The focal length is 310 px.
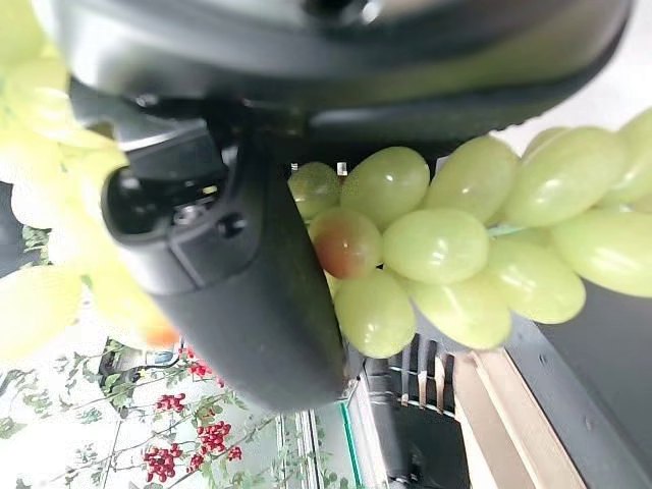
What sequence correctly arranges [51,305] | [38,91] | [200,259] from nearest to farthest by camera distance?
[200,259] → [38,91] → [51,305]

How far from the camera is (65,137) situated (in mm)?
75

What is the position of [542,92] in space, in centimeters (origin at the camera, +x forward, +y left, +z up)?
(5.5, -3.9, 2.9)

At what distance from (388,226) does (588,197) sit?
4.9 centimetres

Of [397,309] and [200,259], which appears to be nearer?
[200,259]

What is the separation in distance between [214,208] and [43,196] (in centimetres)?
7.6

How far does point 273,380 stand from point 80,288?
92mm

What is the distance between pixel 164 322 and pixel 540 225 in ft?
0.364

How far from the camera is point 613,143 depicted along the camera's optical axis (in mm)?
73

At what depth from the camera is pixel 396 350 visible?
3.37 inches

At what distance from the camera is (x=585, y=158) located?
0.073 meters

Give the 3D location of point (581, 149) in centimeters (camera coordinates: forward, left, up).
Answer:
(7.4, -6.1, 2.6)

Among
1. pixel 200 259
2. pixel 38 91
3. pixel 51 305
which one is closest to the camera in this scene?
pixel 200 259

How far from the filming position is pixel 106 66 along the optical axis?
0.138ft

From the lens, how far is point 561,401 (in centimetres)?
46.5

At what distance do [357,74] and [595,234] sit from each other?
0.076 m

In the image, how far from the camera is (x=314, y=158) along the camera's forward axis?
88 millimetres

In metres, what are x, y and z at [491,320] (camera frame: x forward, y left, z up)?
(0.087, -0.047, -0.018)

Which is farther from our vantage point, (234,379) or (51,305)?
(51,305)

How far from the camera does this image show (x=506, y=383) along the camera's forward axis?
0.519 meters

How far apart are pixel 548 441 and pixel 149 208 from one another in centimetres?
62.0

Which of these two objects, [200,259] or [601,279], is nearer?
[200,259]

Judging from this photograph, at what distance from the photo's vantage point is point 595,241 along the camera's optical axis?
3.11 inches
